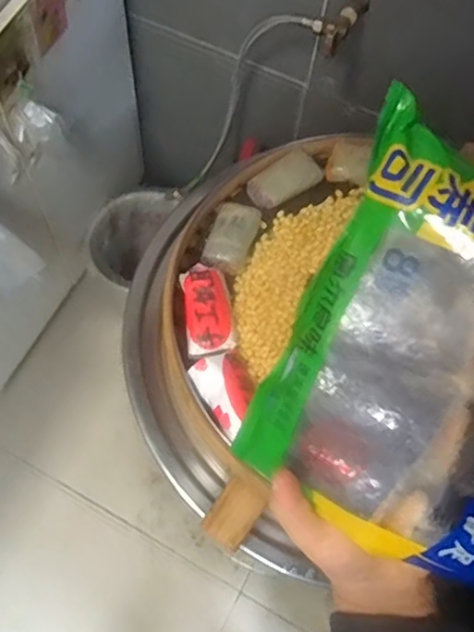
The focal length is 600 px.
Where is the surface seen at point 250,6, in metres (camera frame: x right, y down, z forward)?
(0.023, -0.526, 1.015)

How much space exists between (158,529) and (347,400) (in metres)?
1.134

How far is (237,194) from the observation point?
823 mm

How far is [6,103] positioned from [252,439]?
733 millimetres

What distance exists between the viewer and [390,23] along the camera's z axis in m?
0.876

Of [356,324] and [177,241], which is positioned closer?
[356,324]

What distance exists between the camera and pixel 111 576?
131.7 cm

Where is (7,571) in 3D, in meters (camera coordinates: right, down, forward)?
(-0.524, 0.585, 1.344)

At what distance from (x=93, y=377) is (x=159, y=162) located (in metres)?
0.532

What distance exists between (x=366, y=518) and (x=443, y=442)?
0.057 meters

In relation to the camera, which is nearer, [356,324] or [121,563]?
[356,324]

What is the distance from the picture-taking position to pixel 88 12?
38.24 inches

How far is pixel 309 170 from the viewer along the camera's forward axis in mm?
798

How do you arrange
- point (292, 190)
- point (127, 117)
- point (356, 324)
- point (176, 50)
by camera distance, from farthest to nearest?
point (127, 117) > point (176, 50) > point (292, 190) > point (356, 324)

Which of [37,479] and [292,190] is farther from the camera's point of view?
[37,479]

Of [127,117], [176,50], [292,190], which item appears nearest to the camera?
[292,190]

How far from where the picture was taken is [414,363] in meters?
0.298

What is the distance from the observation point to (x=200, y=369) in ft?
2.222

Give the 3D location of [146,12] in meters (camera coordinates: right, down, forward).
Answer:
(-0.164, -0.548, 1.067)

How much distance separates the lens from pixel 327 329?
1.000ft

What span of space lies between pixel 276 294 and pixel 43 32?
0.522 m

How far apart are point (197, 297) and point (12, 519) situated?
957 mm

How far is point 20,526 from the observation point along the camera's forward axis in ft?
4.482
